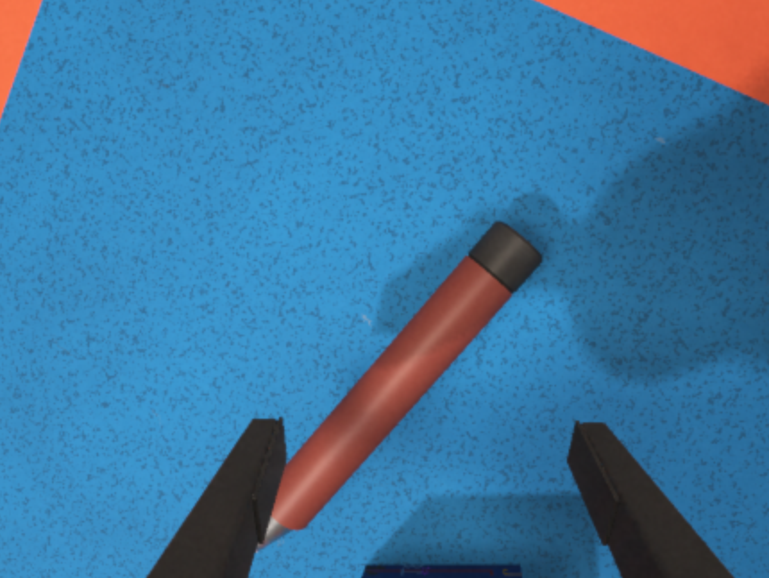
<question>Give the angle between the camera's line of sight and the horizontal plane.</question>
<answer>80°</answer>
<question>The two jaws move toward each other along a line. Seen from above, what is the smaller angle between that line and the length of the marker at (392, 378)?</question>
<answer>50°</answer>
